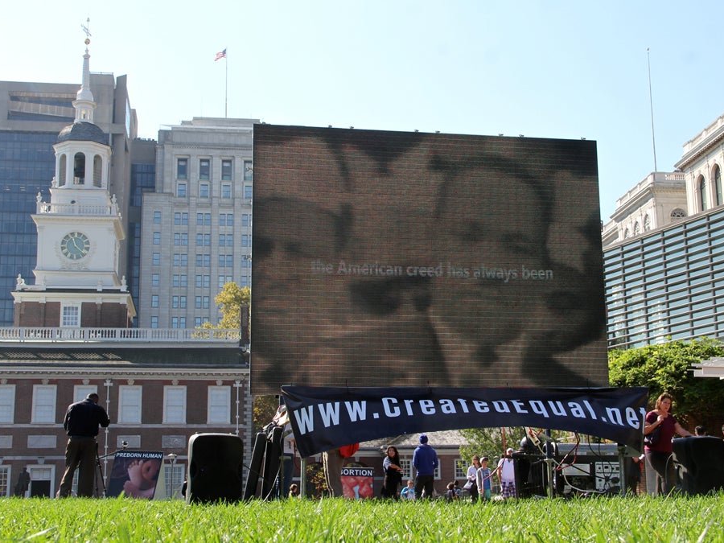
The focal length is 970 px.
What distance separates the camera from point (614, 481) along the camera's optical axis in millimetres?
25847

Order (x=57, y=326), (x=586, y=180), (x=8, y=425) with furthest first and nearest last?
(x=57, y=326) > (x=8, y=425) > (x=586, y=180)

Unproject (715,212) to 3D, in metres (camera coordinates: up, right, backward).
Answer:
(2.37, 14.25, -39.30)

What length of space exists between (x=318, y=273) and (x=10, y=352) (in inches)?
1276

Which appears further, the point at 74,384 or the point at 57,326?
the point at 57,326

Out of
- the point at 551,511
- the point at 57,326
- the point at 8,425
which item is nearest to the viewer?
the point at 551,511

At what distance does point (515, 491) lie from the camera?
18308 millimetres

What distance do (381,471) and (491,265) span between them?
26229mm

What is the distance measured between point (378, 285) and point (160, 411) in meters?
29.1

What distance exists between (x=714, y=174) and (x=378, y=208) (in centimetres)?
5808

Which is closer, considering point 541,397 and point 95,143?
point 541,397

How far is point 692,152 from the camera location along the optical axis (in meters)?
73.3

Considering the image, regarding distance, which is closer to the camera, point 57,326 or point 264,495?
point 264,495

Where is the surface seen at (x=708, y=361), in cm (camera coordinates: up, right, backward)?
(-252, 968, -2725)

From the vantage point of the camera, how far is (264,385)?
57.6 feet

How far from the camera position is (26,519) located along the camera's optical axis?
5.74 m

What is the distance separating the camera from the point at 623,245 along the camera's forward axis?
44172mm

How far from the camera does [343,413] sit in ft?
52.4

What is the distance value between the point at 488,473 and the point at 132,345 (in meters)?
29.8

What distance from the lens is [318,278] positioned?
1815 centimetres

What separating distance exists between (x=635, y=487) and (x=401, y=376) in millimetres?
5083

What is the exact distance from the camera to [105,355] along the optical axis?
1846 inches

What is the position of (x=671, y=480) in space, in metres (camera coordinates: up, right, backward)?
(-2.36, 3.50, -11.02)
